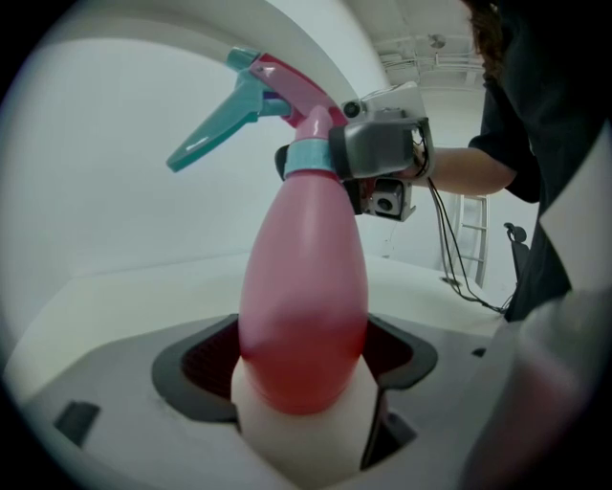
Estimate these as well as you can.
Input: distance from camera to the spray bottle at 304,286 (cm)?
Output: approx. 6.4 cm
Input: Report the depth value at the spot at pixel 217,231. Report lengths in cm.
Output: approx. 34.4 cm
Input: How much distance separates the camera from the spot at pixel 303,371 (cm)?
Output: approx. 6.5 cm
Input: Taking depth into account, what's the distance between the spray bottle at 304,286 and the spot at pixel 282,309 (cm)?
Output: approx. 1.6 cm
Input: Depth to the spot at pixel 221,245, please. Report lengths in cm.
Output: approx. 35.9 cm
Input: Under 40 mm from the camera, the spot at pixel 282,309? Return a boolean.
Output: false
